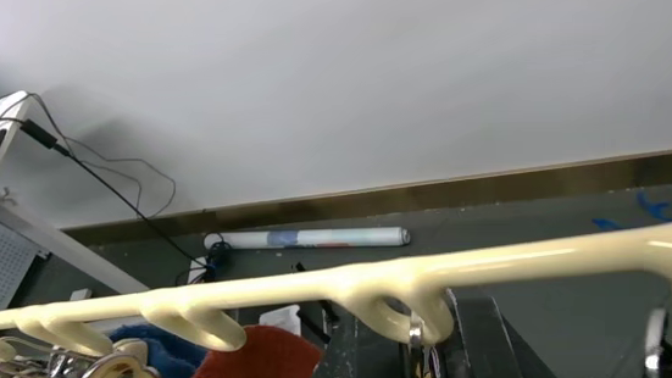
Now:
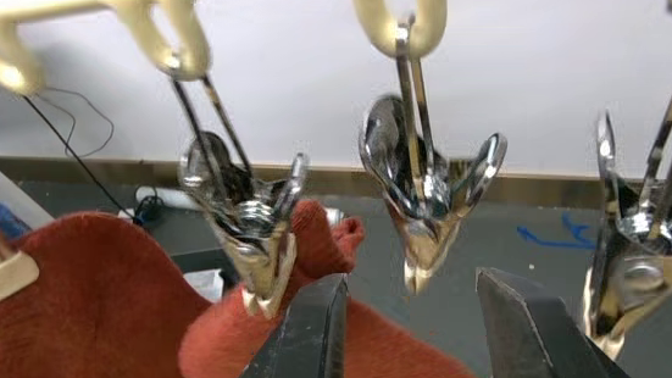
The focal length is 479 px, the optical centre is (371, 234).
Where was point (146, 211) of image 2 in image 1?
[217, 257]
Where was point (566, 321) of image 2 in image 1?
on the gripper
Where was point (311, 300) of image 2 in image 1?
on the gripper
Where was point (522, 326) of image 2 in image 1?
on the gripper
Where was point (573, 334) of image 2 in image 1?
on the gripper
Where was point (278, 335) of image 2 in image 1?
on the gripper
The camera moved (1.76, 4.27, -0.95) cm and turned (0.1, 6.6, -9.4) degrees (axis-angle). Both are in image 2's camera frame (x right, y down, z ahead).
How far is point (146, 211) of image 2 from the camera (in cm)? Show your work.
Match in image 1: (217, 257)
Lens distortion: small
Corrected for the turn = (217, 257) rotated by (-0.1, -6.6, 9.4) degrees = (152, 228)
Disparity in y = 228 - 211 = 17 px
Pixels from centre = 228 - 234 = -6 px
Depth = (focal length · move down - pixels from centre · move ahead) / disparity = (479 · 4.27 - (-6) · (-0.95)) / 17 = (2045.33 - 5.7) / 17 = 2039.63 / 17 = 120.0 cm
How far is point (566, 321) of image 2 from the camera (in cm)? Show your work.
Match in image 1: it moves with the camera, so can't triangulate
Depth by eye ≈ 7.5 cm
